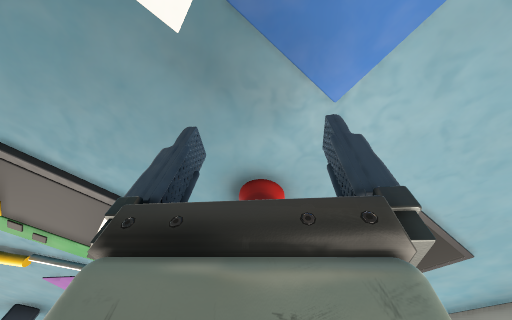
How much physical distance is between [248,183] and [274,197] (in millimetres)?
42

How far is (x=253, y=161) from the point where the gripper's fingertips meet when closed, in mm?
112

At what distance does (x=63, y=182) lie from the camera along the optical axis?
29.4cm

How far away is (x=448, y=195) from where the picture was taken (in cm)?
27.8

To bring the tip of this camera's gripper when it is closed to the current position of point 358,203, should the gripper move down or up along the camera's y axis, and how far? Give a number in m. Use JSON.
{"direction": "down", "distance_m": 0.032}

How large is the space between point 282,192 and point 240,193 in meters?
0.062

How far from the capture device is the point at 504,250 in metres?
0.349

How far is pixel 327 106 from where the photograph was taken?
0.211 metres

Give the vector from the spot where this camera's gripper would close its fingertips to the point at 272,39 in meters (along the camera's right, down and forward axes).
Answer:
(0.011, -0.090, 0.022)

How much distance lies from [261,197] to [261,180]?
0.027m

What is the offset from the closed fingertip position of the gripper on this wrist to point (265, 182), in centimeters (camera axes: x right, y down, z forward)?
(1.0, 5.0, 12.3)

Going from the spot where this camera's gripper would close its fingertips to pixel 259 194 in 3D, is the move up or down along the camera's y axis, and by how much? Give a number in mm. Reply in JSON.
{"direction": "down", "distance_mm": 65}

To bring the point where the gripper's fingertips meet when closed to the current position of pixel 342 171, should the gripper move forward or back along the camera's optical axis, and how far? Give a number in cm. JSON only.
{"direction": "back", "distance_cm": 4.5}

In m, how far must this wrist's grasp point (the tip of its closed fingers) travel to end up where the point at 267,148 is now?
0.097

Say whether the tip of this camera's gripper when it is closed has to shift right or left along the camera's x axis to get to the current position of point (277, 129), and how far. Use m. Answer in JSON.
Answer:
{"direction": "right", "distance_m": 0.022}

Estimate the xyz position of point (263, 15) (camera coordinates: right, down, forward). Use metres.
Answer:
(0.006, -0.122, 0.164)

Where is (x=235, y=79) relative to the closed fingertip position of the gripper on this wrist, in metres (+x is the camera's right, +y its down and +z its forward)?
(-0.025, -0.065, 0.048)

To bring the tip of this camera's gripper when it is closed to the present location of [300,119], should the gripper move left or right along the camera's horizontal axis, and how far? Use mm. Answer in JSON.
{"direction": "right", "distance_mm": 47}

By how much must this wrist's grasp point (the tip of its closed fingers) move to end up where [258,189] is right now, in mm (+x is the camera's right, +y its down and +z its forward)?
(0, 59, 120)

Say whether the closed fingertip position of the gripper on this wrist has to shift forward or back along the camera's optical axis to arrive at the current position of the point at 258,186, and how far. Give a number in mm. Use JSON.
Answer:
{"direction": "forward", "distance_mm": 121}
